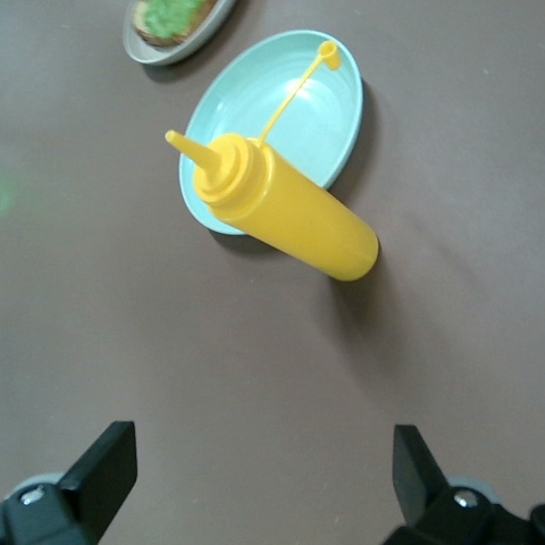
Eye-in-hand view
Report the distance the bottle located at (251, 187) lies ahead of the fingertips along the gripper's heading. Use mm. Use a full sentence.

The remaining forward travel before the fingers are even with the bottle located at (251, 187) is 59 millimeters.

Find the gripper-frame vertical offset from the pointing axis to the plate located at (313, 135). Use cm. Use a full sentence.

The up/down offset of the plate located at (313, 135) from the tool axis, in the gripper frame, is 15.3 centimeters up.

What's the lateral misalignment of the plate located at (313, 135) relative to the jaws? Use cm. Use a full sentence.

Measured left/right from the fingertips, the plate located at (313, 135) sits 2.7 centimeters to the right.

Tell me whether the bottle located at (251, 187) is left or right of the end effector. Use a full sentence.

Aligning the TCP with the bottle located at (251, 187) requires a shift to the left.

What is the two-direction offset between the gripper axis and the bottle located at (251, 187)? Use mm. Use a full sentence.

Aligning the claw with the bottle located at (251, 187) in the end effector's frame takes 11 millimeters to the left and 95 millimeters up.

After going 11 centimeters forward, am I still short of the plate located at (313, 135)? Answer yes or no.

Yes

